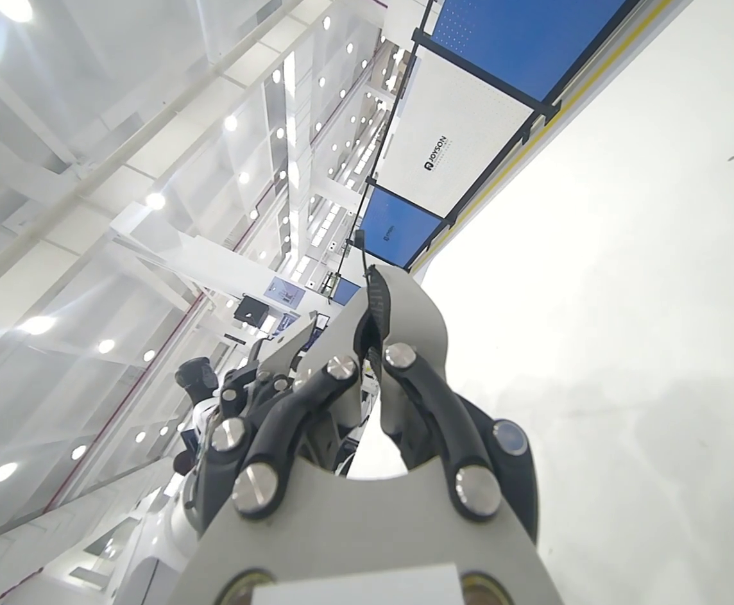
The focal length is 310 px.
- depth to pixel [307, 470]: 6.9 cm
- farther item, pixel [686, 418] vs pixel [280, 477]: pixel [686, 418]
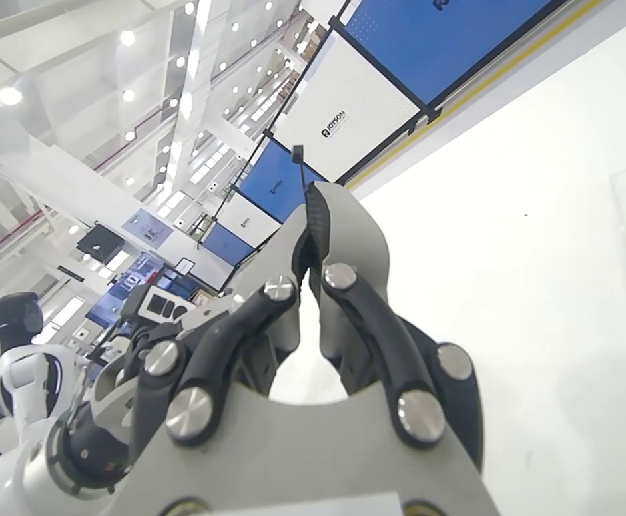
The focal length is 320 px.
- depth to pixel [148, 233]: 439.6 cm
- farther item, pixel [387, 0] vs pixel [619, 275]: pixel [387, 0]
